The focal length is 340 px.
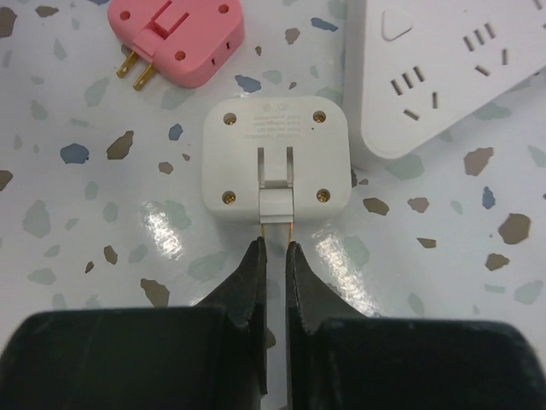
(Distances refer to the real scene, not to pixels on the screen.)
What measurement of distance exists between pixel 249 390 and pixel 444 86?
0.496 ft

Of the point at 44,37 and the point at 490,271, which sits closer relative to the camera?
the point at 490,271

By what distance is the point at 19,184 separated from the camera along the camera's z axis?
180mm

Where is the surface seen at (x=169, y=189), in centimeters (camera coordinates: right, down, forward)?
(-5.9, -1.1, 17.9)

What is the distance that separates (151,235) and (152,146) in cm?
4.9

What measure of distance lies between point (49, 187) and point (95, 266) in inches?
2.01

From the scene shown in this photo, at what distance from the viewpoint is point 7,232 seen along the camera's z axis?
17.5 centimetres

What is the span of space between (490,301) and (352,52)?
0.143 meters

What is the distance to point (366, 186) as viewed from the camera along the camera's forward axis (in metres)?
0.179

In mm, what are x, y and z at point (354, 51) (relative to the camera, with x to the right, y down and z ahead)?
(36, -77, 163)

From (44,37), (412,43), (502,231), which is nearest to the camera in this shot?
(412,43)

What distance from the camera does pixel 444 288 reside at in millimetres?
170

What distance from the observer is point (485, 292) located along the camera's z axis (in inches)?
6.66

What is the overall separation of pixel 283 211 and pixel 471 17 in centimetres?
12.7

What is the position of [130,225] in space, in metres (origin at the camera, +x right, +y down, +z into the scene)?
(-0.078, 0.008, 0.176)

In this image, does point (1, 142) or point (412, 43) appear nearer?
point (412, 43)

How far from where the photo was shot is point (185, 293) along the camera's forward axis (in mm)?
170

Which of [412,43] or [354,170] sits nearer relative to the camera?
[412,43]

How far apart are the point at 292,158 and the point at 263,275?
0.061 m

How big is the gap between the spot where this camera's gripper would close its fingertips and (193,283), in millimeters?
51

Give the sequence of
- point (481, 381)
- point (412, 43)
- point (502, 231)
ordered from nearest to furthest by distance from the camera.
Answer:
point (481, 381)
point (412, 43)
point (502, 231)

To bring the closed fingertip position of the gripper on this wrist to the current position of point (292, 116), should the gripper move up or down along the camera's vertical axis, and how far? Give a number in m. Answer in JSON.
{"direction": "up", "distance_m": 0.059}

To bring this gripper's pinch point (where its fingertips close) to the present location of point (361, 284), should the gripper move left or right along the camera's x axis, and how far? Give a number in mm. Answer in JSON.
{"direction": "right", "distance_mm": 43}

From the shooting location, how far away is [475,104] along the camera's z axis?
155mm

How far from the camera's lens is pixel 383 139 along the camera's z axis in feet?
0.492

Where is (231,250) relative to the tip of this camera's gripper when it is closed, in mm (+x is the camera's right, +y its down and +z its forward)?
(-23, 3, 24)

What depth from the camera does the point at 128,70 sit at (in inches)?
7.39
